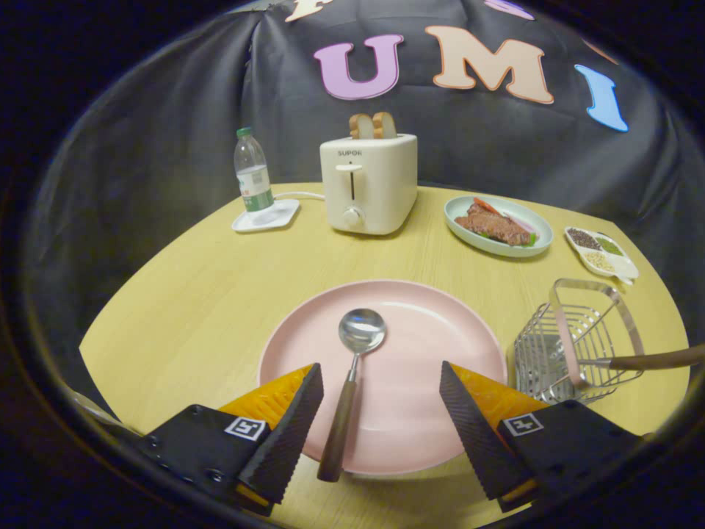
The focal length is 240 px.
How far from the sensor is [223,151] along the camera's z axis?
742 millimetres

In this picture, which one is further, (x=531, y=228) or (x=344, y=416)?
(x=531, y=228)

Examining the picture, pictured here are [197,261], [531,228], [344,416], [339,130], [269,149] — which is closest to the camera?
[344,416]

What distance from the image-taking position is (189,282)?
0.353m

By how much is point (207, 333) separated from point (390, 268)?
26.8 cm

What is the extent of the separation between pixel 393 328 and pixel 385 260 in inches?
5.27

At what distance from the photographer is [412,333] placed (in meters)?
0.224

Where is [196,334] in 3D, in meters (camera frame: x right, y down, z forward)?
(-0.213, 0.102, 0.259)

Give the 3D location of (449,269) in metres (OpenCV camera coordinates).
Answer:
(0.131, 0.007, 0.308)

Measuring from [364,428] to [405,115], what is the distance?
29.97 inches

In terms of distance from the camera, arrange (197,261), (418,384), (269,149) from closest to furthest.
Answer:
(418,384) → (197,261) → (269,149)

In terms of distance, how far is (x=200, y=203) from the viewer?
805 millimetres

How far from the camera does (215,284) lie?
0.340 metres

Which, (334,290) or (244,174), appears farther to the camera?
(244,174)

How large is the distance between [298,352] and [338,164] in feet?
0.937

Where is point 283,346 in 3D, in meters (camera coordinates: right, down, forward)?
(-0.067, 0.087, 0.210)

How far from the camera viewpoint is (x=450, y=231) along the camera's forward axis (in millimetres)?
385

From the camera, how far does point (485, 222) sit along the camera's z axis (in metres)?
0.331

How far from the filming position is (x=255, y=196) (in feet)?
1.446

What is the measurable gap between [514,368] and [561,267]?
0.233 m

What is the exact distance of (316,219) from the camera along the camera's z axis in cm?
46.7

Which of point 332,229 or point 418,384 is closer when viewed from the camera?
point 418,384

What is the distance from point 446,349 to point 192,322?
32.9 centimetres
